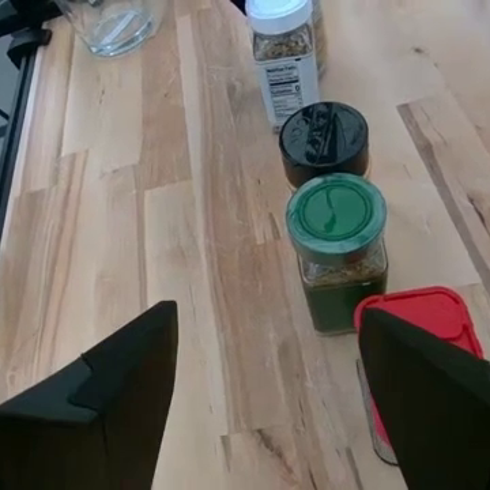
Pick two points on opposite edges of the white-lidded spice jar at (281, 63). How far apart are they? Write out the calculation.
True span ≈ 4.0 cm
Edge pixels: (258, 65), (315, 61)
Apparent span = √((315 - 258)² + (65 - 61)²) = 57 px
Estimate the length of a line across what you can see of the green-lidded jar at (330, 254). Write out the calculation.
True span ≈ 4.0 cm
Edge pixels: (298, 262), (383, 243)
Apparent span = √((383 - 298)² + (262 - 243)²) = 87 px
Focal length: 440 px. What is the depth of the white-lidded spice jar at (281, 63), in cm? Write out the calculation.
Distance from the camera = focal length × true span / apparent span = 440 × 4.0 / 57 = 30.9 cm
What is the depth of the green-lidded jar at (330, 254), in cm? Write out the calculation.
Distance from the camera = focal length × true span / apparent span = 440 × 4.0 / 87 = 20.2 cm
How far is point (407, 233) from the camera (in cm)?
30.4
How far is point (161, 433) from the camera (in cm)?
9.0
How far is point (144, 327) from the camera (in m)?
0.089
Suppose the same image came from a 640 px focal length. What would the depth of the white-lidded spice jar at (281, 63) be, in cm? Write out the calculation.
Distance from the camera = focal length × true span / apparent span = 640 × 4.0 / 57 = 44.9 cm
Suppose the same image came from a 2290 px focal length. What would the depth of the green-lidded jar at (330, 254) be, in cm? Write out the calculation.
Distance from the camera = focal length × true span / apparent span = 2290 × 4.0 / 87 = 105.3 cm
